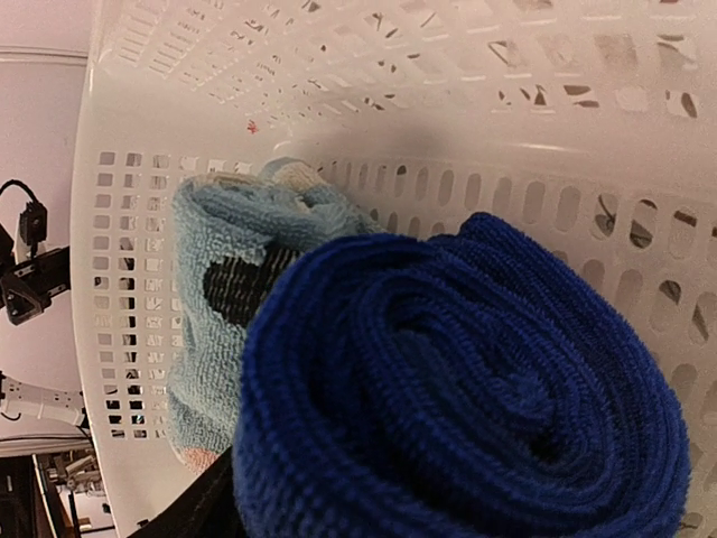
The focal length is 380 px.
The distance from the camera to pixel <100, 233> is 16cm.
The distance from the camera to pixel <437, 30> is 6cm.
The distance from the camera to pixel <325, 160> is 16cm.
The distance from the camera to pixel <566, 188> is 8cm.
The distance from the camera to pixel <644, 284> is 7cm.
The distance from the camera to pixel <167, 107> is 15cm.
